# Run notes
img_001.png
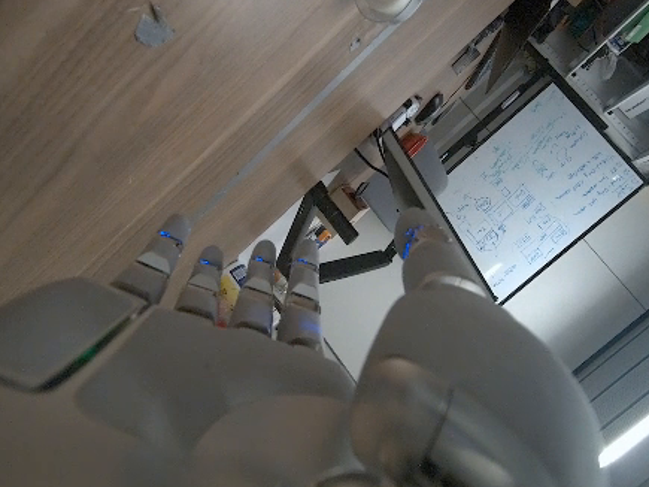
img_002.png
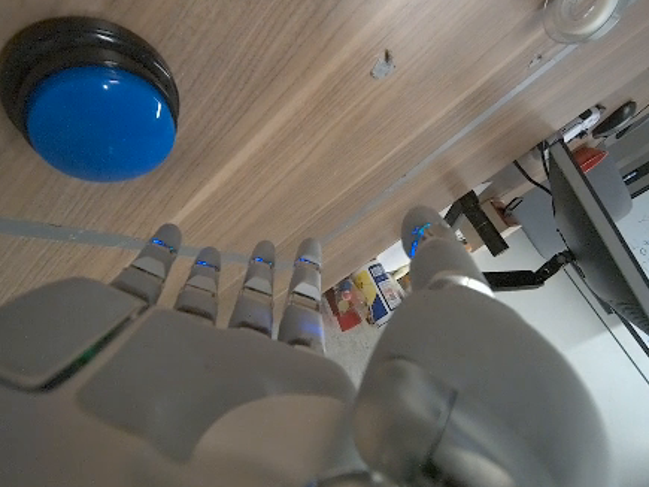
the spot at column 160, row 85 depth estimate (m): 0.2
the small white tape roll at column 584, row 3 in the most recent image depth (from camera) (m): 0.3
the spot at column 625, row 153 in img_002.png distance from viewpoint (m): 1.6
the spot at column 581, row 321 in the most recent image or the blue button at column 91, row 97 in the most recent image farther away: spot at column 581, row 321 in the most recent image
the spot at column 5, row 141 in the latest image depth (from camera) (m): 0.2
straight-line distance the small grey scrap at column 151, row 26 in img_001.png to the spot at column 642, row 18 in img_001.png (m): 2.1
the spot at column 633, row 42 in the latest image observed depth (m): 0.5
